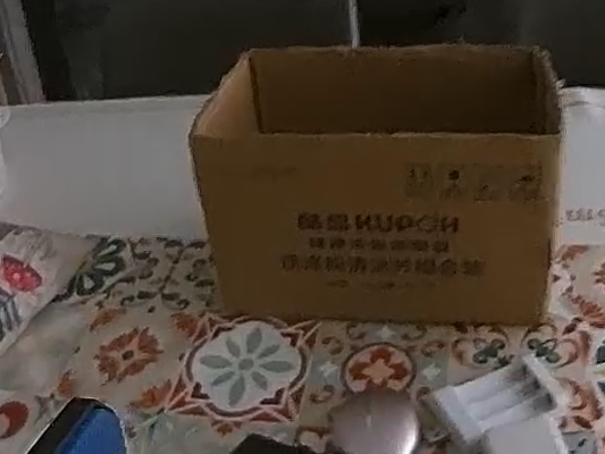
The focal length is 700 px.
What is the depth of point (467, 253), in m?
0.457
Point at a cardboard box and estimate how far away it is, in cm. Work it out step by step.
Pixel: (369, 182)
Endpoints: (197, 179), (559, 186)
Size in the image = √((559 − 197)² + (186 − 179)²) = 362 px
Actual size ≈ 23.4 cm
Depth = focal length × actual size ÷ size in the image = 700 × 23.4 ÷ 362 = 45.2 cm
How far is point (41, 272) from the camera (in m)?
0.502
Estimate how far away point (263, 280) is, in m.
0.491
